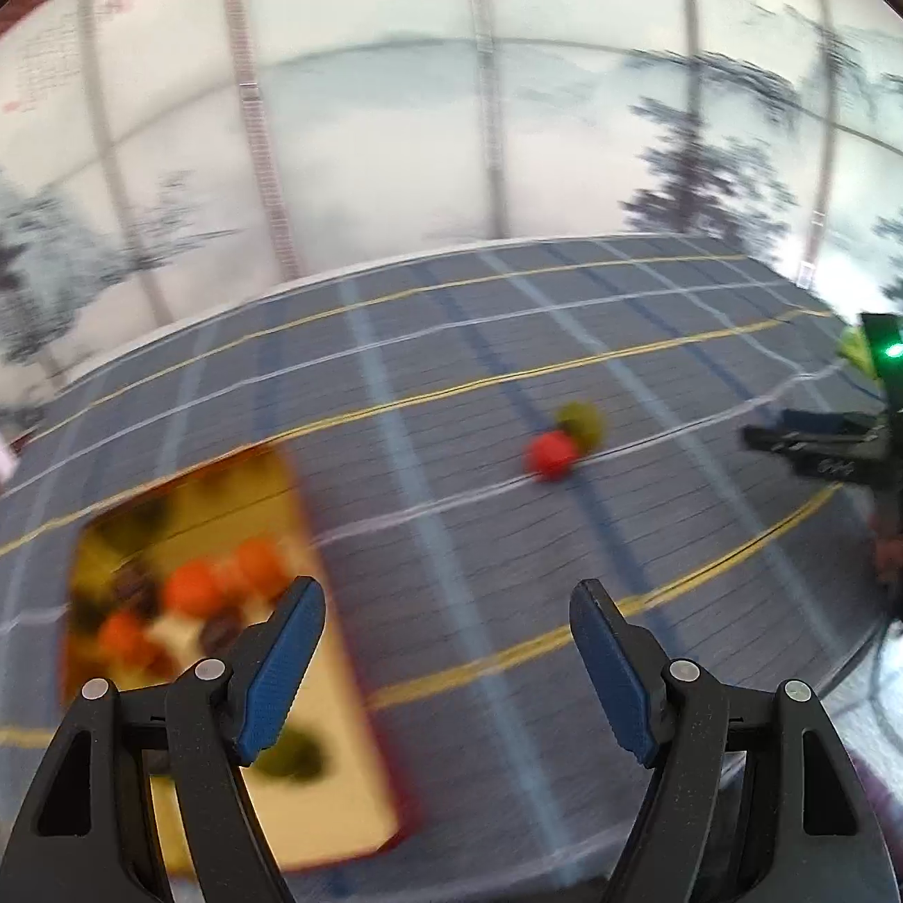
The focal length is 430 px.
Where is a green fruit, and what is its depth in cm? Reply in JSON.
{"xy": [579, 424], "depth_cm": 26.6}
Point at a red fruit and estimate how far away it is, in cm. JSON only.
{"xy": [551, 455], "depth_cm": 25.8}
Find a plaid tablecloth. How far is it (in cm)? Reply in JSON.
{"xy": [444, 556], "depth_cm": 24.3}
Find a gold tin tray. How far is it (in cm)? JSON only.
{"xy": [333, 694], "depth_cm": 19.1}
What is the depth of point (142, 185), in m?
0.68
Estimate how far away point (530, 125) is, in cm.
69.9
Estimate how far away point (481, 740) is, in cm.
17.1
